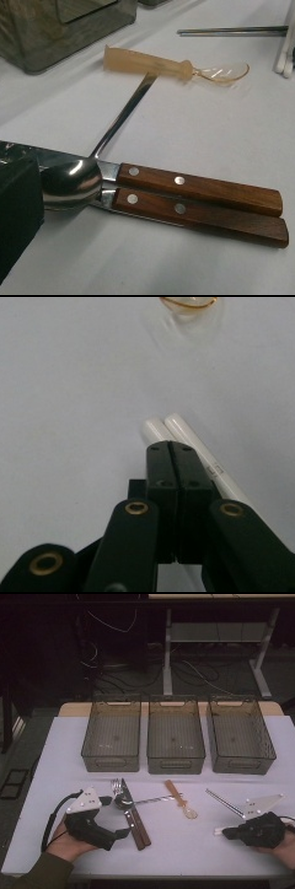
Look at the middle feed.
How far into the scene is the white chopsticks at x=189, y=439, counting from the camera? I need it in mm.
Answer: 104 millimeters
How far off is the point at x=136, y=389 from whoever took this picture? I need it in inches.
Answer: 5.1 inches
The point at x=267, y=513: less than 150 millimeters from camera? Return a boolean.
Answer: true
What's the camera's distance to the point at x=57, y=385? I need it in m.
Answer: 0.135 meters
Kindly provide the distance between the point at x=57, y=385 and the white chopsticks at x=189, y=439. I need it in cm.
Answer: 7.2 centimeters
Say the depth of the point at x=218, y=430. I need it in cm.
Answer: 11.5 centimeters
